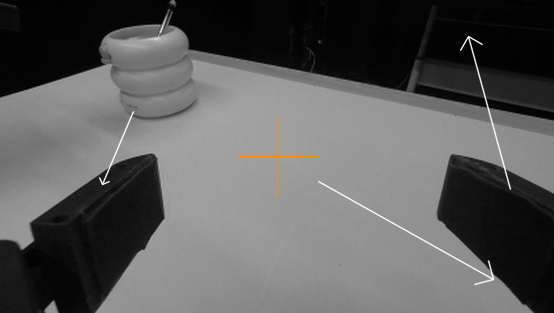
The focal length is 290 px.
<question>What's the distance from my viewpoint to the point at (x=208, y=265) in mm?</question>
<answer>Around 198 mm</answer>
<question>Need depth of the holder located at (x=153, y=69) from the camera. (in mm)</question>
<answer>Around 335 mm</answer>
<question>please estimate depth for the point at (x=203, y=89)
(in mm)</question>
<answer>Around 444 mm</answer>
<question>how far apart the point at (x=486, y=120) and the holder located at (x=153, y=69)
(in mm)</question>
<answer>Around 438 mm</answer>
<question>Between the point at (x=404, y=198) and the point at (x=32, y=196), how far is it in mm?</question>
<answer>Around 333 mm</answer>
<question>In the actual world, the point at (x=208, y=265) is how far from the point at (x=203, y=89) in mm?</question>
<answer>Around 312 mm</answer>
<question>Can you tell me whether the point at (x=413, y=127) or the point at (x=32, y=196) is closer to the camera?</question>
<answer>The point at (x=32, y=196)</answer>
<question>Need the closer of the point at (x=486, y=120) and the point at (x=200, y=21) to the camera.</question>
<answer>The point at (x=486, y=120)</answer>
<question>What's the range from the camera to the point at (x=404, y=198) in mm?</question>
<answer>Around 246 mm</answer>
